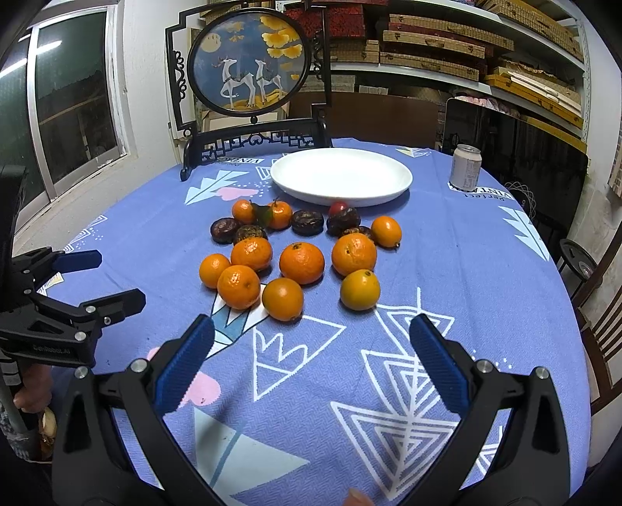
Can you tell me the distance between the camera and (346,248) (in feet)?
0.754

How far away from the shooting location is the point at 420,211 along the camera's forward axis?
1.145 ft

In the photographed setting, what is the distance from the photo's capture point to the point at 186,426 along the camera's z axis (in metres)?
0.119

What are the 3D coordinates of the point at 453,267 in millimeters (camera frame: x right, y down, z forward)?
(167, 25, 246)

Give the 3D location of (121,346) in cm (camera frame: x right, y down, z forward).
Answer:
(-19.1, 10.1, 16.7)

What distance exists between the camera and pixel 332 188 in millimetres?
407

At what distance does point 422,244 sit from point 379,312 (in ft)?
0.414

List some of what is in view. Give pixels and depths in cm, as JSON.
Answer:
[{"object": "white plate", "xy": [342, 175], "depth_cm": 45.5}]

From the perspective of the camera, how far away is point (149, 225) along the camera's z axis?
1.141 feet

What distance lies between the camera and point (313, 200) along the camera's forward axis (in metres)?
0.337

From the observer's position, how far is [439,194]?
40.0cm

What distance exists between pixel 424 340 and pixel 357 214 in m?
0.214

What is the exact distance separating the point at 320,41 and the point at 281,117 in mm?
829

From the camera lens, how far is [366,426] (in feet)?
0.411

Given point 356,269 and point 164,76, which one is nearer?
point 356,269

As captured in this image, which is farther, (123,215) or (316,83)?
(316,83)

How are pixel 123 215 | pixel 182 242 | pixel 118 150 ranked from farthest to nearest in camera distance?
pixel 118 150 > pixel 123 215 > pixel 182 242

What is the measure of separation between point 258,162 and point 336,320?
0.466 m
